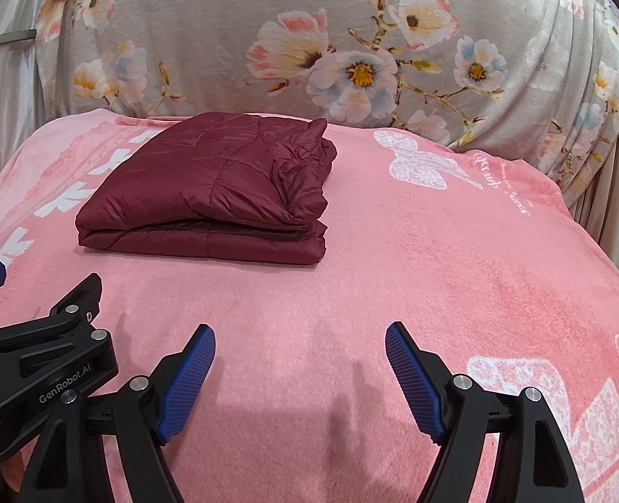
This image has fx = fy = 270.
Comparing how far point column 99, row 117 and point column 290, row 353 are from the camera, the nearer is point column 290, row 353.
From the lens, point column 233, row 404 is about 12.5 centimetres away.
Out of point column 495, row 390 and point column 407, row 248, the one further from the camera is point column 407, row 248.
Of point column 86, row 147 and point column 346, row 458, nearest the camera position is point column 346, row 458.
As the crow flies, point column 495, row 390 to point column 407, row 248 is 16.0 centimetres.
